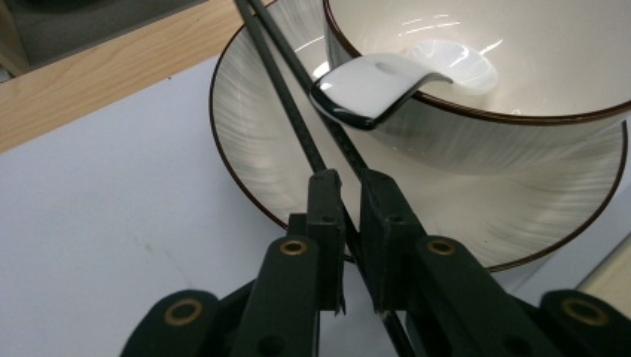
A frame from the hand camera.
(1) Which is nearer to us in this shot, the surface at [81, 33] or the surface at [124, 131]?
Solution: the surface at [124, 131]
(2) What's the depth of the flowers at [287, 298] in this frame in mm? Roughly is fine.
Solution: not in view
(3) Where in the image do you see a white spoon, and how far from the camera (in mm)?
Solution: [380, 89], 69 mm
(4) Is the distance from the camera to the surface at [398, 20] greater than the distance to the surface at [36, 51]? (yes/no)
Solution: no
(5) At which pixel can you see the plate, and how far away, in mm?
Solution: [246, 149], 143 mm
